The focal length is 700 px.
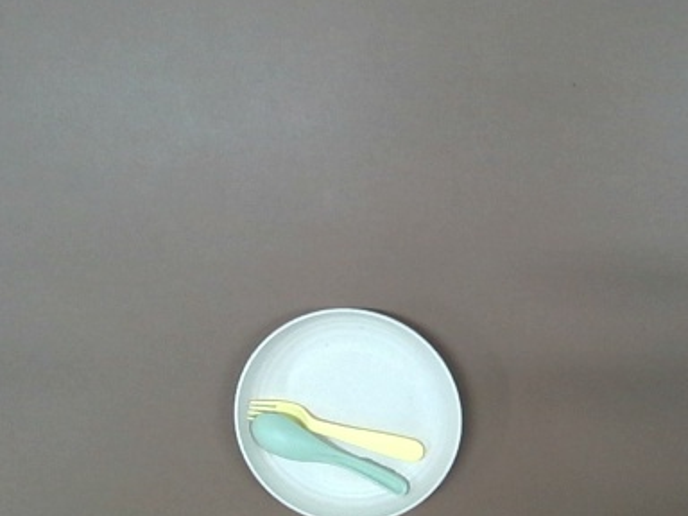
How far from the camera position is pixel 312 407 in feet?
2.052

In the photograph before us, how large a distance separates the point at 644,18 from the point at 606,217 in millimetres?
159

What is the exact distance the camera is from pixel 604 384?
587 millimetres

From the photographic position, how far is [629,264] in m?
0.573

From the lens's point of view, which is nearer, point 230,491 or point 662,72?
point 662,72

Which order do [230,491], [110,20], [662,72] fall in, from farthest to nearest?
[230,491] → [110,20] → [662,72]

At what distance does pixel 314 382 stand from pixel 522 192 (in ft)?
0.809

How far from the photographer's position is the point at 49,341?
653mm

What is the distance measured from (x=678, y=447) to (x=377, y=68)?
0.422 metres

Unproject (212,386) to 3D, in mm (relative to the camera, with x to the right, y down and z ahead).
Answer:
(-118, 117, 639)

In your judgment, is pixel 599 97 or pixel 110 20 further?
pixel 110 20

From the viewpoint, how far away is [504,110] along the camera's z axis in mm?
574

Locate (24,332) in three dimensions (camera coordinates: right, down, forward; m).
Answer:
(-0.287, 0.069, 0.656)

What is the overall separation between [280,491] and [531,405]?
23.9 cm

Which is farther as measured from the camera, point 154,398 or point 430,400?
point 154,398

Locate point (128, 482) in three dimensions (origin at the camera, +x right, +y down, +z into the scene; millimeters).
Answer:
(-203, 213, 661)

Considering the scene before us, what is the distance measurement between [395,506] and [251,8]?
441mm

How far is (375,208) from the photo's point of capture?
598mm

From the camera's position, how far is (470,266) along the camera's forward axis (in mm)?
593

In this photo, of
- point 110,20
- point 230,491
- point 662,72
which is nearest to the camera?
point 662,72

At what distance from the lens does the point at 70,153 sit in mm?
629

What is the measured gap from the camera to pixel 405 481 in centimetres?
61.4

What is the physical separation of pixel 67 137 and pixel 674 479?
0.613m
